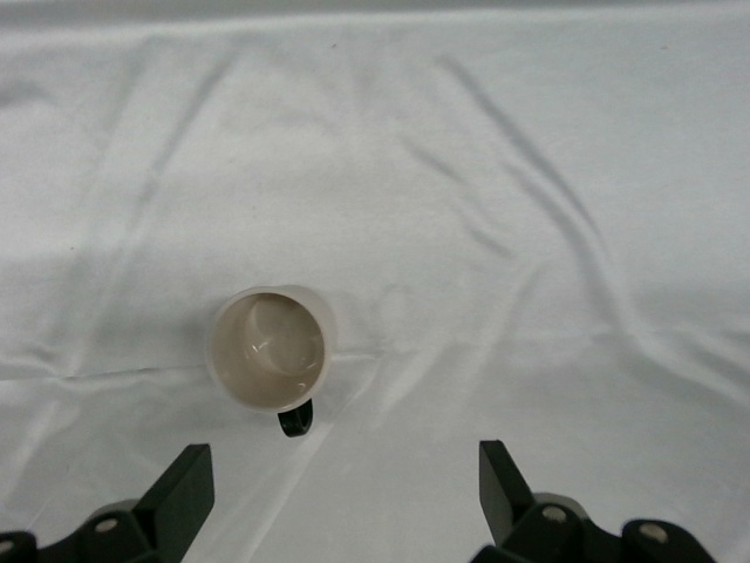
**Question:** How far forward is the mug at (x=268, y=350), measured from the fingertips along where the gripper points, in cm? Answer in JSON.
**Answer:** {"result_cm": 25}

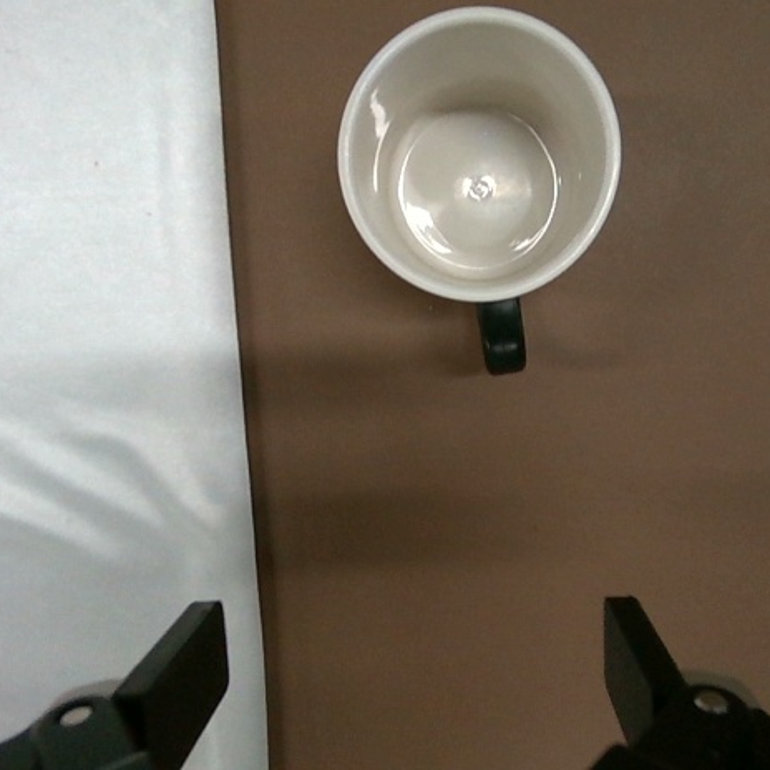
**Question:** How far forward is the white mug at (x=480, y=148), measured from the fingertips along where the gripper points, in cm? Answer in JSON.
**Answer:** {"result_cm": 15}

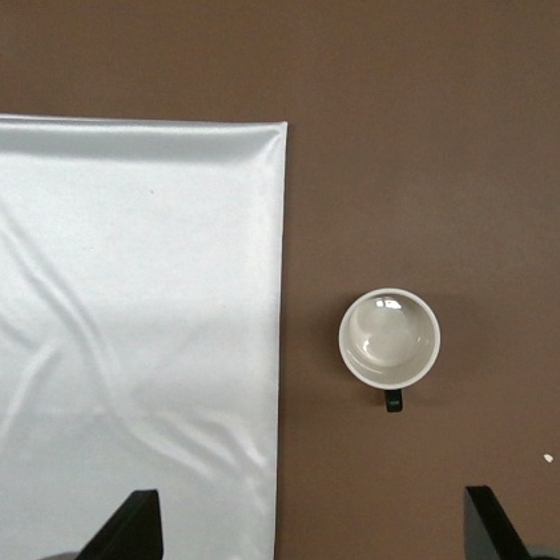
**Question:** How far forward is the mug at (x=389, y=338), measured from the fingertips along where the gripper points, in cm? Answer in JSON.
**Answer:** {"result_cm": 40}

